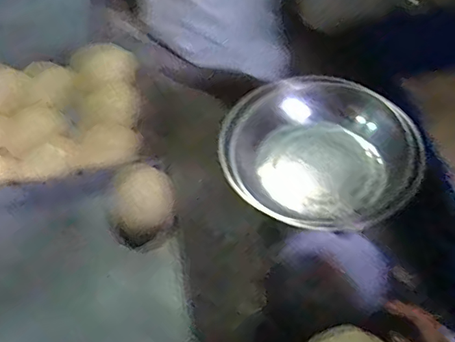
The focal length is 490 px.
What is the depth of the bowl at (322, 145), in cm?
67.0
